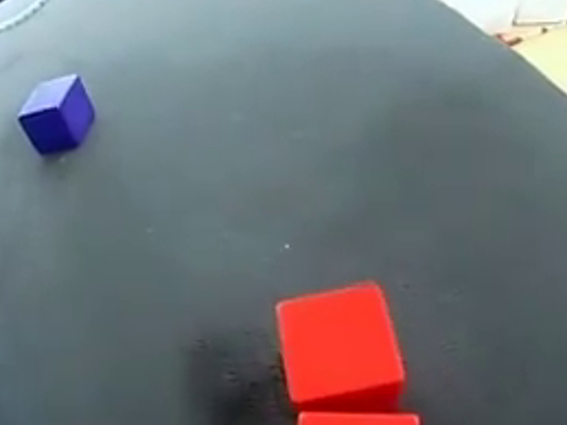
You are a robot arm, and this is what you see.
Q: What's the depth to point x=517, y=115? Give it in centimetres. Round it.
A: The camera is 22 cm from point x=517, y=115.
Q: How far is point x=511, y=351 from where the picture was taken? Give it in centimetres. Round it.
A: Its depth is about 14 cm.
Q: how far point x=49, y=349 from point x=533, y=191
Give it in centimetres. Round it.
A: I get 22 cm.
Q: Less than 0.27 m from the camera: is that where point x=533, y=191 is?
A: yes
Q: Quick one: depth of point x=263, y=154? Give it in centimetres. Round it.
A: About 22 cm.
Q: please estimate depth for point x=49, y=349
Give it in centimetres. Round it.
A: Roughly 16 cm.
